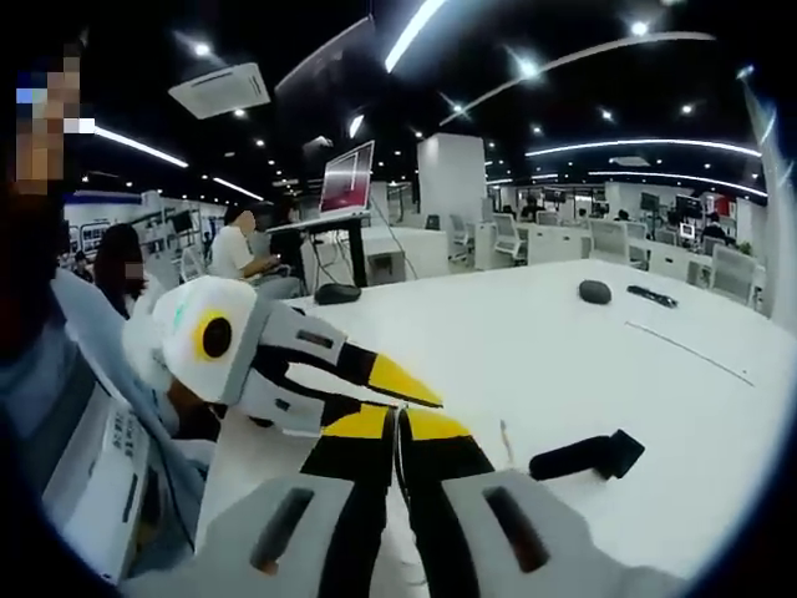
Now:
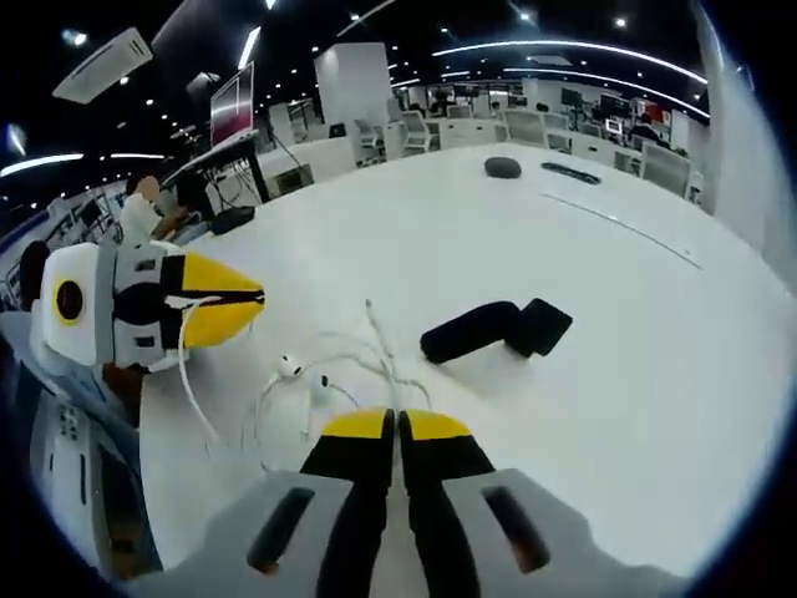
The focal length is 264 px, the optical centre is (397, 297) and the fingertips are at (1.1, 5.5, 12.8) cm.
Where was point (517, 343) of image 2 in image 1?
[602, 468]
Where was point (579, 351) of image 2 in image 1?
[650, 477]
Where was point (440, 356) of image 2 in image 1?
[541, 476]
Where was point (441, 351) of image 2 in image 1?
[543, 472]
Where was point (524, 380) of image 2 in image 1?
[604, 500]
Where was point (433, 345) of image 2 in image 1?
[538, 467]
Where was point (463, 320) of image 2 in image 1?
[567, 450]
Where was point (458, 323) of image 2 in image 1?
[562, 452]
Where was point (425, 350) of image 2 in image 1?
[531, 469]
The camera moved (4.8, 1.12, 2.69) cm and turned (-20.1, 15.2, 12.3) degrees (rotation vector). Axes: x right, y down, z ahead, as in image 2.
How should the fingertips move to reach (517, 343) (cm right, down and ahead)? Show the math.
Same point in image 1: (602, 468)
Lens distortion: too large to triangulate
Depth by eye ≈ 14.7 cm
Right of the camera ≈ 7.3 cm
Down from the camera ≈ 2.8 cm
Offset = (right, down, depth) - fingertips = (7.3, 2.8, 14.7) - (1.1, 5.5, 12.8) = (6.2, -2.7, 1.9) cm
Between the fingers? no
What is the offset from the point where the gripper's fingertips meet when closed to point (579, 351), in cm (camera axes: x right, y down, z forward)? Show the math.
Same point in image 1: (650, 477)
Lens distortion: too large to triangulate
Depth by eye ≈ 14.0 cm
Right of the camera ≈ 12.0 cm
Down from the camera ≈ 3.6 cm
Offset = (right, down, depth) - fingertips = (12.0, 3.6, 14.0) - (1.1, 5.5, 12.8) = (10.9, -1.9, 1.2) cm
Between the fingers? no
